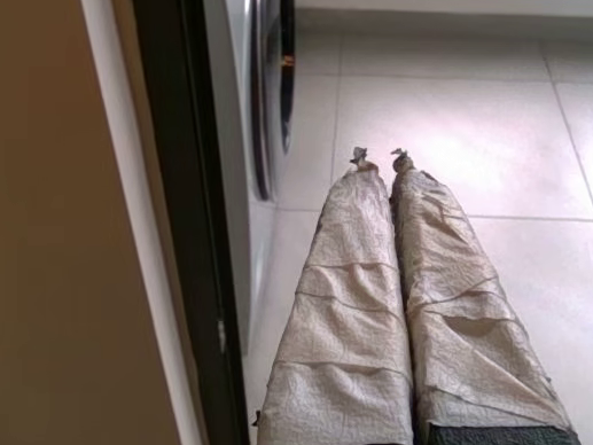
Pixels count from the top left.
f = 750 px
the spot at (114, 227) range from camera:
2.1 feet
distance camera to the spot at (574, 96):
6.5 feet
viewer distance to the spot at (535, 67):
6.8 feet
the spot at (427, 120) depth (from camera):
6.3 feet
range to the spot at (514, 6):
7.5 feet
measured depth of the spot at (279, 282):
5.0 feet
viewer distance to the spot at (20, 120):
1.9 feet
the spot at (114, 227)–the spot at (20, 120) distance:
0.4 feet
